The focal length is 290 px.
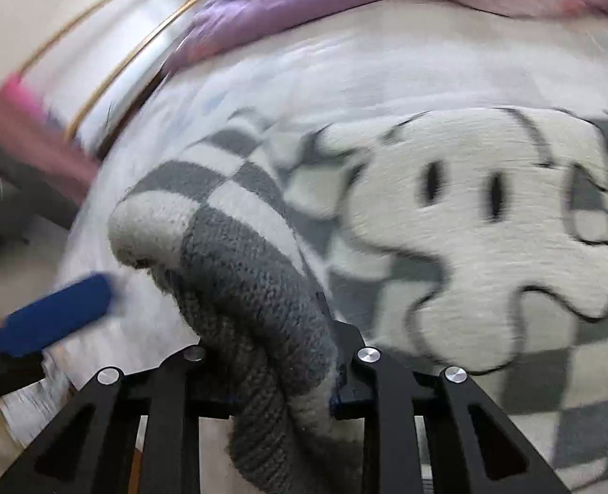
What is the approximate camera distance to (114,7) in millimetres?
1258

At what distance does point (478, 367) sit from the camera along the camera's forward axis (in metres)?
0.147

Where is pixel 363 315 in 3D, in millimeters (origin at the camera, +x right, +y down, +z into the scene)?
(42, 48, 196)

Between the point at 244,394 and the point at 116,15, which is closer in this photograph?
the point at 244,394

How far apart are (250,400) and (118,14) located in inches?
101.78

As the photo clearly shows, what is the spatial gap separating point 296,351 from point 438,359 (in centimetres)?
13.5

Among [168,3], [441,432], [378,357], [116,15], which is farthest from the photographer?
[168,3]

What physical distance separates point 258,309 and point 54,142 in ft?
4.545

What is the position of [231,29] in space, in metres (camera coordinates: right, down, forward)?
(-0.168, -0.537, 0.552)

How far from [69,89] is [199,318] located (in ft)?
6.780

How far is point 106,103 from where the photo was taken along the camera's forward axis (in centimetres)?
126.1

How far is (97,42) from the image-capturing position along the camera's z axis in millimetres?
1245

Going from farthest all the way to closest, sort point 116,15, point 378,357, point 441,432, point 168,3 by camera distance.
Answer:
point 168,3
point 116,15
point 378,357
point 441,432

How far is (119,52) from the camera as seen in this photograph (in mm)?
1440

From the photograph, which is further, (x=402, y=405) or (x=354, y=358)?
(x=354, y=358)

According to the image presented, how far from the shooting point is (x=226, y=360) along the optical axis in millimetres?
74

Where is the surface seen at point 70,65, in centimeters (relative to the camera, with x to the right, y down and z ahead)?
(-148.4, -116.3, 111.6)

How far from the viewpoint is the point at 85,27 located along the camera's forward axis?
1111mm

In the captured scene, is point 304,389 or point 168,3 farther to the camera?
point 168,3

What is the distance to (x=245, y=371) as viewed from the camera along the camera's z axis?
0.072 m

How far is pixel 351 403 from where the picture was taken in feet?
0.232

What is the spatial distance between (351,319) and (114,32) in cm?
243.7
